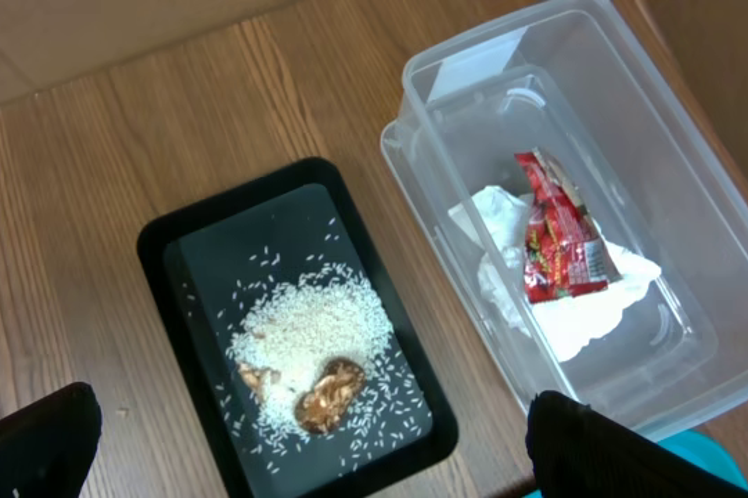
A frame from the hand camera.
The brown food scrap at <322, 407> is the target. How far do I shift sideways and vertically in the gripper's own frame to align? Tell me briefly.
Move the gripper 0.5cm right and 21.4cm down.
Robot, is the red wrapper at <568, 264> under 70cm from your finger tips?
yep
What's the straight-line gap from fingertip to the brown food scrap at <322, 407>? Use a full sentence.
The brown food scrap at <322, 407> sits 30.2cm from the gripper's fingertips.
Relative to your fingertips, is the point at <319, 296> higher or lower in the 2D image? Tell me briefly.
The point at <319, 296> is higher in the 2D image.
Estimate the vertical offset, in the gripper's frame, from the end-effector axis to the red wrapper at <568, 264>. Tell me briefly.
Shift 9.6cm down.
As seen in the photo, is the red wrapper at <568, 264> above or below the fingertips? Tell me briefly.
The red wrapper at <568, 264> appears above the fingertips in the photo.
